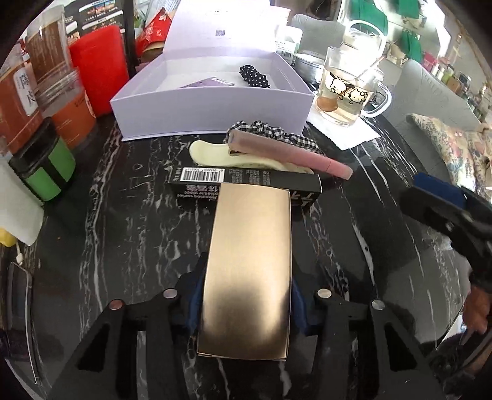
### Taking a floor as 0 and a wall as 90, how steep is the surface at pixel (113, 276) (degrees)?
0

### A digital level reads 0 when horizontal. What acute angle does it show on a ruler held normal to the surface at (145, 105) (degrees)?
1

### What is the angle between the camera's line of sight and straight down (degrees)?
33

